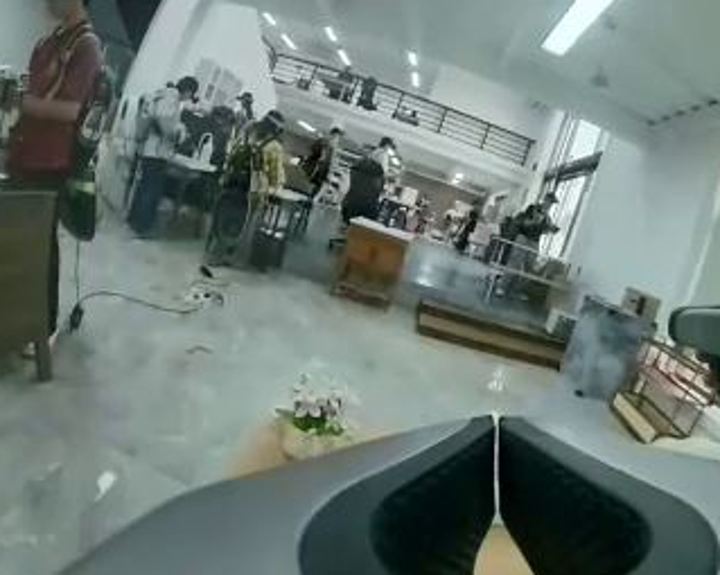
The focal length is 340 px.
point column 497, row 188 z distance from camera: 4.35 m
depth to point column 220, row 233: 3.25 m
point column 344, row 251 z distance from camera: 3.40 m
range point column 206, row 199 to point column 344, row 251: 1.73 m
